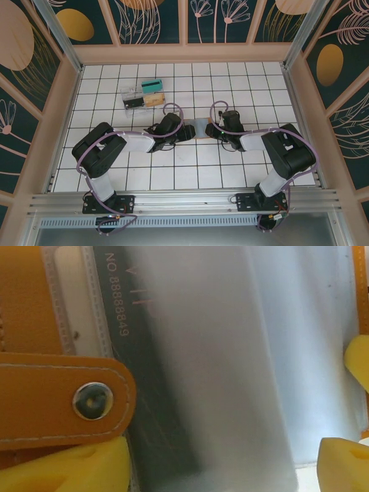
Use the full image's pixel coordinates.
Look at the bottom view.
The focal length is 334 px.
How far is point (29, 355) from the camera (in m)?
0.074
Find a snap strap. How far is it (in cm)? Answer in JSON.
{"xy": [36, 400], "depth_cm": 7.3}
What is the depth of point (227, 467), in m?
0.110
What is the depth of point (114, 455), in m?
0.083
